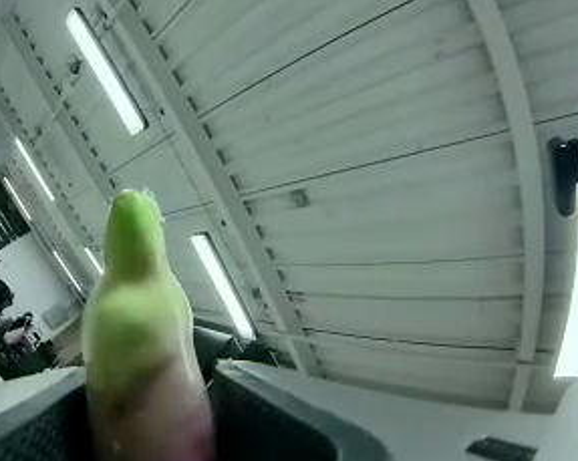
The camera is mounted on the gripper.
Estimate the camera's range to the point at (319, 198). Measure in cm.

222.7 centimetres.

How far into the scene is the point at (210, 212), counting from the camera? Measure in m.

2.778 metres.

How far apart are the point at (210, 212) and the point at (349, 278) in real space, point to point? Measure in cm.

132.2 centimetres.

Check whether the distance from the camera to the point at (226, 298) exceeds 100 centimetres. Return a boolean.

True

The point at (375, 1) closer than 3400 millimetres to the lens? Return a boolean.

True

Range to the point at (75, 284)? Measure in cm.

412.7 centimetres.

